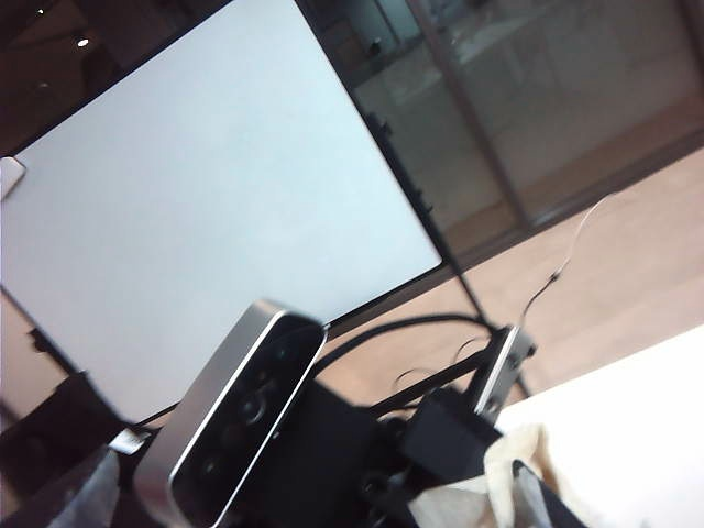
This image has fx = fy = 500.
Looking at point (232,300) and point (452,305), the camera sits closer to point (232,300).
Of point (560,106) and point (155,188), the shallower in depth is point (155,188).
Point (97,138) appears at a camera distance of 1.2 metres.
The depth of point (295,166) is 1.2 metres.
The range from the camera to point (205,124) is 1.2 metres.
